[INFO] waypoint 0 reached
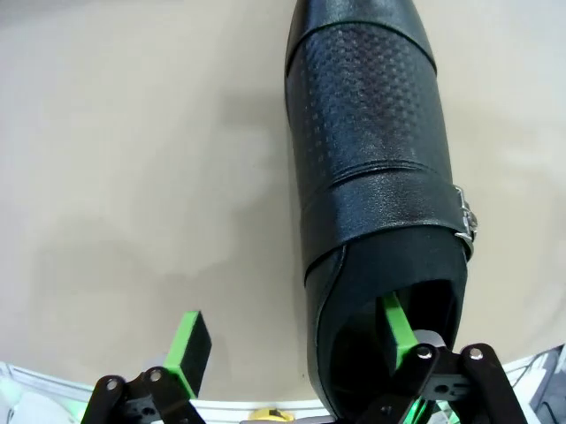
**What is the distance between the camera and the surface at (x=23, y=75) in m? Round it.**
About 0.15 meters.

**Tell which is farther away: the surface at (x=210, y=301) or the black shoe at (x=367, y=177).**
The surface at (x=210, y=301).

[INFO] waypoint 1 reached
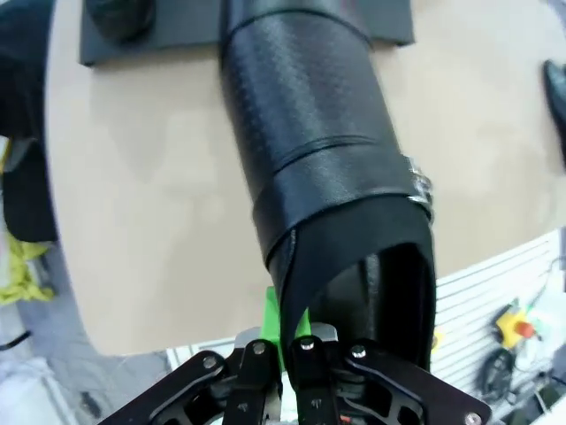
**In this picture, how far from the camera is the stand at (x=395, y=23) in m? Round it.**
About 0.36 meters.

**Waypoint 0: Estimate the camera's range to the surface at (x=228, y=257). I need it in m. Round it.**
About 0.19 meters.

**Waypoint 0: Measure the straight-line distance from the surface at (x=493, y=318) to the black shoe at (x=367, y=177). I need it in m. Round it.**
About 0.22 meters.

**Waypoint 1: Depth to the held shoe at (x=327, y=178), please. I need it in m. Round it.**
About 0.10 meters.

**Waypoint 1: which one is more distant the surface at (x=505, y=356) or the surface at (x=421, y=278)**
The surface at (x=505, y=356).

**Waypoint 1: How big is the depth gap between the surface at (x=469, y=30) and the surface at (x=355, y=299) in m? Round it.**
About 0.32 meters.

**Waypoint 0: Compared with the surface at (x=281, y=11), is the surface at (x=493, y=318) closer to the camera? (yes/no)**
No.

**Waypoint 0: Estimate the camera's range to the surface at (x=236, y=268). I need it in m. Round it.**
About 0.19 meters.

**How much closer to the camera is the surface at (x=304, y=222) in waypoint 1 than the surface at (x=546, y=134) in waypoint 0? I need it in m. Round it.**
0.09 meters.

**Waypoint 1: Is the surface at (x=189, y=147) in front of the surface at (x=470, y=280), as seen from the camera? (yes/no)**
Yes.

